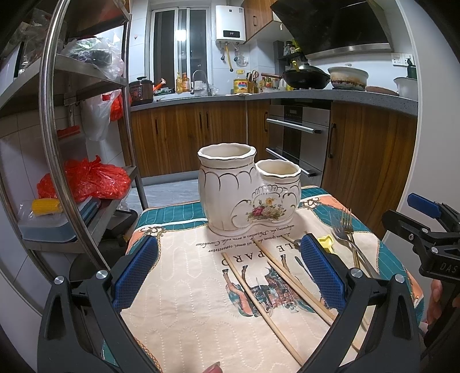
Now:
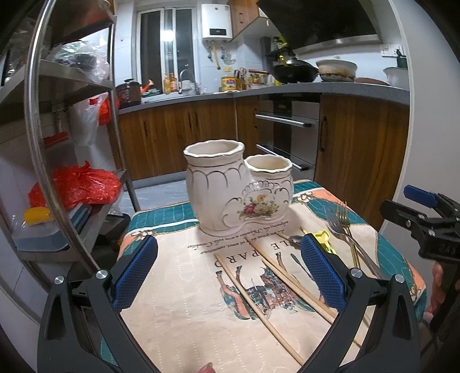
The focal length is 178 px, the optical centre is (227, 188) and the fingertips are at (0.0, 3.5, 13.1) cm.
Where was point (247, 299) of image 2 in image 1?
[251, 297]
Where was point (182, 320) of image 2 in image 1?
[187, 315]
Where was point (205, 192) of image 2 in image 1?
[216, 192]
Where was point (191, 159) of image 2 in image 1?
[205, 160]
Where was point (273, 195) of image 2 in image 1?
[281, 199]
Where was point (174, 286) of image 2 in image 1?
[181, 281]
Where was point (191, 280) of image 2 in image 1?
[198, 277]
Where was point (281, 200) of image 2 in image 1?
[289, 204]
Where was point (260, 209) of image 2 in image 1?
[267, 211]
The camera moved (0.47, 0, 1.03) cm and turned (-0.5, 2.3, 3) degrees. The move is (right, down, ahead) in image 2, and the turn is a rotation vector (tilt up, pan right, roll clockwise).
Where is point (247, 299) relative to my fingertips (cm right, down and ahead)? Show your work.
Same point in image 1: (251, 297)
Lens distortion: too large to triangulate
Depth ~ 16.8 cm
Right of the camera ~ 2.2 cm
Down from the camera ~ 12.4 cm
Offset = (right, down, depth) - fingertips = (2.2, 12.4, 16.8) - (0.0, 3.5, 13.1) = (2.2, 8.9, 3.7) cm
Is that point where the fingertips would close? no
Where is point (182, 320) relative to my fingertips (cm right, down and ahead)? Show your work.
Same point in image 1: (187, 315)
Lens distortion: too large to triangulate
Depth ~ 14.5 cm
Right of the camera ~ -4.8 cm
Down from the camera ~ 14.2 cm
Offset = (right, down, depth) - fingertips = (-4.8, 14.2, 14.5) - (0.0, 3.5, 13.1) = (-4.8, 10.7, 1.4) cm
Is that point where the fingertips would close? no
